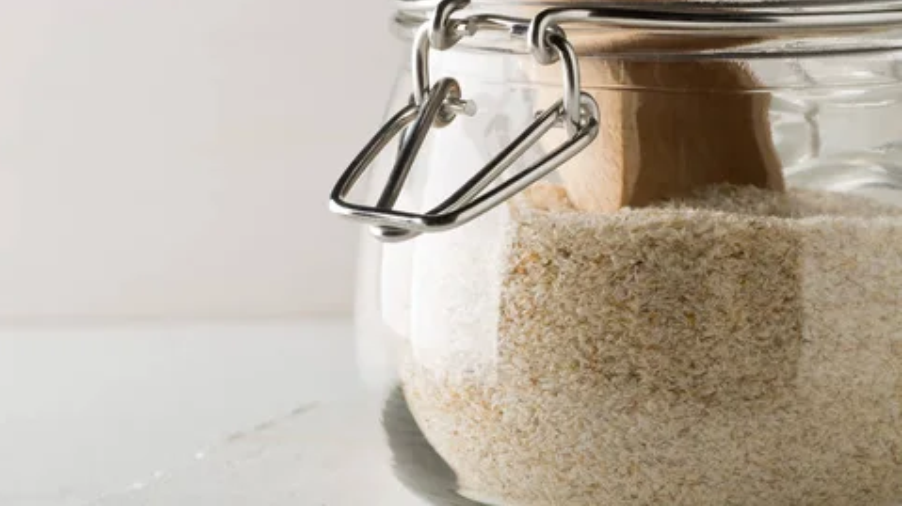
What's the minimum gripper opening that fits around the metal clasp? 2.6 cm
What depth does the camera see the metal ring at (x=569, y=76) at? 34.6 cm
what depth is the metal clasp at 37.5 cm
